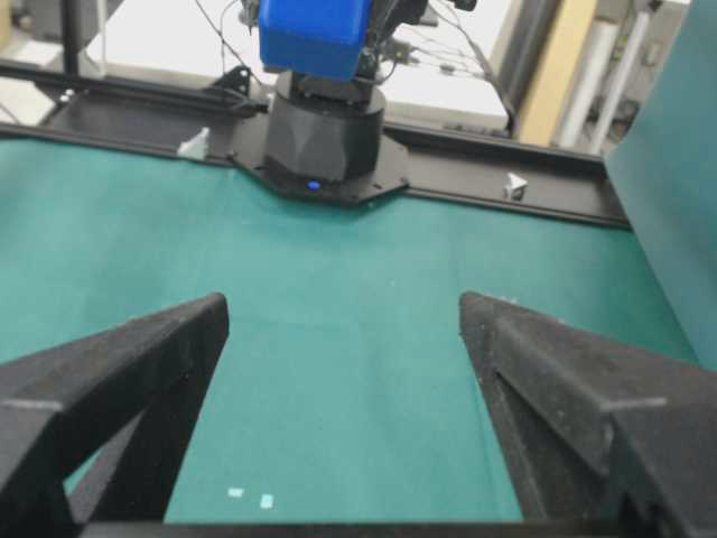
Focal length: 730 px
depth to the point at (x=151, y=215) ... 67 cm
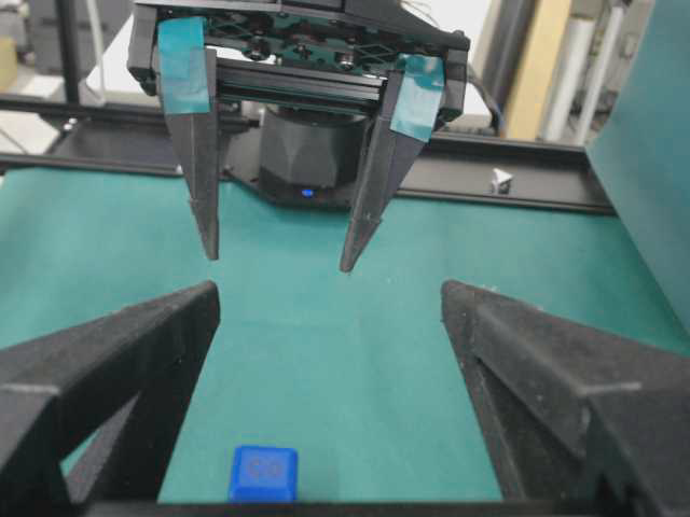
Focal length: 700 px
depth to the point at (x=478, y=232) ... 75 cm
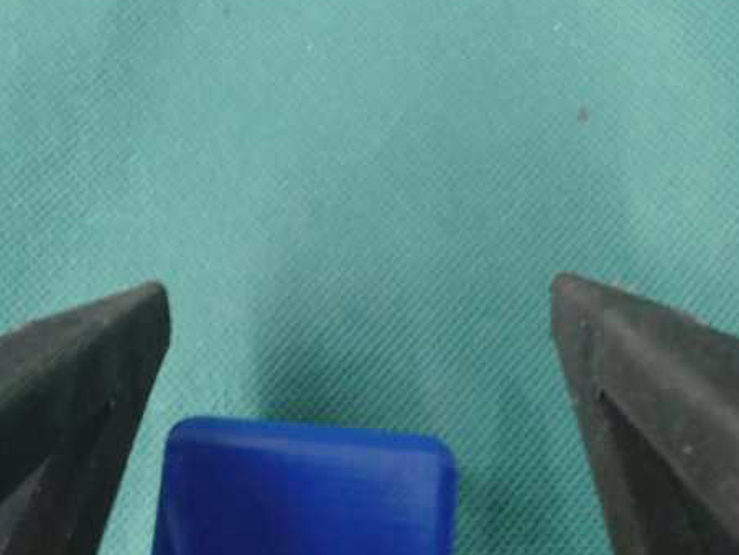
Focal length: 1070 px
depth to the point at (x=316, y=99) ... 20 cm
